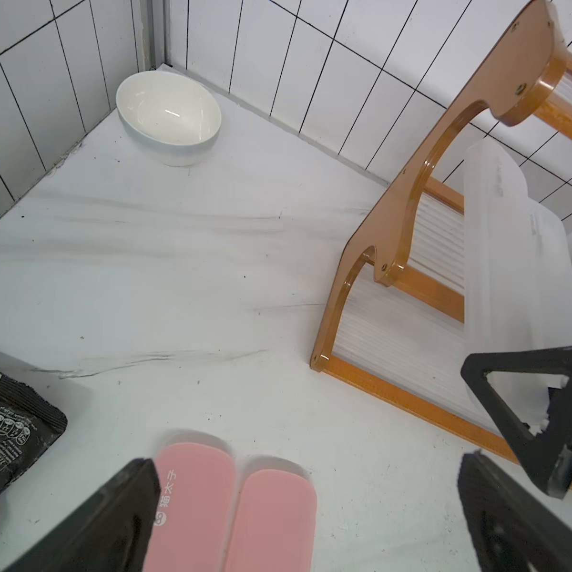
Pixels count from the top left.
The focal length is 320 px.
(1) How far from the tips of my gripper is the pink case at (271,539), in centimeters? Roughly is fine.
Solution: Measured at the fingertips, my distance to the pink case at (271,539) is 26 centimeters.
